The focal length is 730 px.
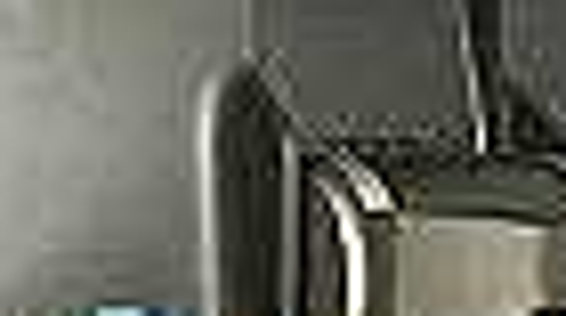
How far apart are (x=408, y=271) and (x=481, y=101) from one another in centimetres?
24.4

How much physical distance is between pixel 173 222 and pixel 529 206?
192mm

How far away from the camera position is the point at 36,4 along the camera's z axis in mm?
390

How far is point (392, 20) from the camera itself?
1.758 ft

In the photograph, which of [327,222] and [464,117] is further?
[464,117]

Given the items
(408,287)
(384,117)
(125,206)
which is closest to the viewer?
(408,287)

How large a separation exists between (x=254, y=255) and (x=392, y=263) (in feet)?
0.296

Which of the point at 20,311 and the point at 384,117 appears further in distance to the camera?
the point at 384,117

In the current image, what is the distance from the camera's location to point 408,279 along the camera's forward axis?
0.334 metres

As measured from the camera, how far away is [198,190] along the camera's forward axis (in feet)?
1.355

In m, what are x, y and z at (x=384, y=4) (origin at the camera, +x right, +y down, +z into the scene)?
(0.071, -0.110, 0.536)

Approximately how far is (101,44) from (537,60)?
312 mm

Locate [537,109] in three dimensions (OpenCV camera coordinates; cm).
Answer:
(17.3, -3.3, 52.4)

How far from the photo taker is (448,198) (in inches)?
15.07

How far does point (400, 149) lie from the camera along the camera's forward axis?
513 mm

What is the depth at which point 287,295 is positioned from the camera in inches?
15.50

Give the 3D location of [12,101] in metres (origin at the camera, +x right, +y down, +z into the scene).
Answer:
(-0.145, -0.031, 0.375)

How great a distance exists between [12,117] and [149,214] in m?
0.092

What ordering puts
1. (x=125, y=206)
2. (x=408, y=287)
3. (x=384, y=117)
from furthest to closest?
(x=384, y=117)
(x=125, y=206)
(x=408, y=287)

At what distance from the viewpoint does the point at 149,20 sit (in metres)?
0.419

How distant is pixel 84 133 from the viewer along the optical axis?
0.390m

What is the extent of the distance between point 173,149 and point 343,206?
0.343 feet
